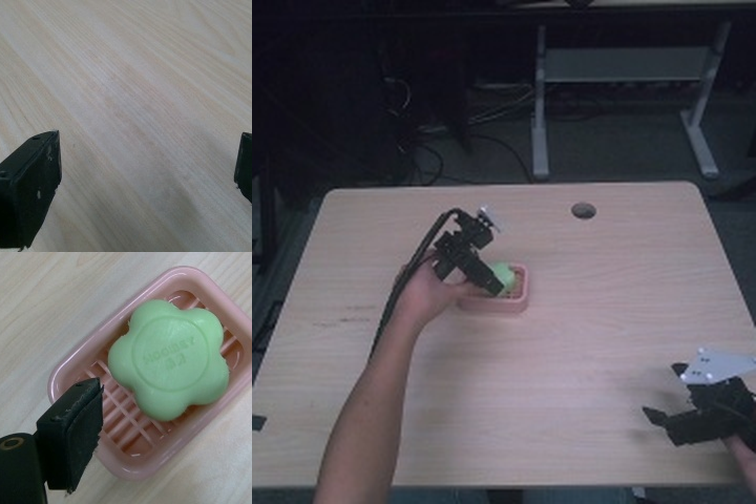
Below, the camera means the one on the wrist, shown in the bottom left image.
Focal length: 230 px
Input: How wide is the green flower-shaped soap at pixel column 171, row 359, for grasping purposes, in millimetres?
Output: I'd put it at 61 mm.
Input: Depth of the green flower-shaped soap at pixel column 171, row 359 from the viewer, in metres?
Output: 0.114 m.
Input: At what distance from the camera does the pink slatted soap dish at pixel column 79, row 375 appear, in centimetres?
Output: I'd estimate 14.3 cm.
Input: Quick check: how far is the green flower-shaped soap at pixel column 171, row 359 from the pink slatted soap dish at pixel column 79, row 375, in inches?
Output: Roughly 2.5 in in a straight line.
